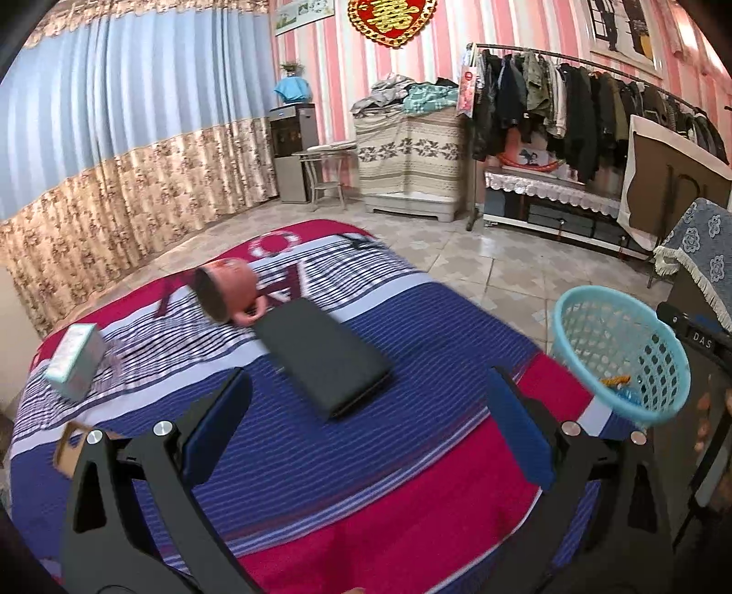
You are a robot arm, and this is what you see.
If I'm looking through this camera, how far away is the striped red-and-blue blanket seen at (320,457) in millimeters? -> 188 mm.
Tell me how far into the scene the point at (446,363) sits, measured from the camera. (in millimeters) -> 259 mm.
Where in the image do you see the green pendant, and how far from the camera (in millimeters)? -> Can't see any green pendant.
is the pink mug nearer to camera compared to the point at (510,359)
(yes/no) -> No.
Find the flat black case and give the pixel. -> (323,361)
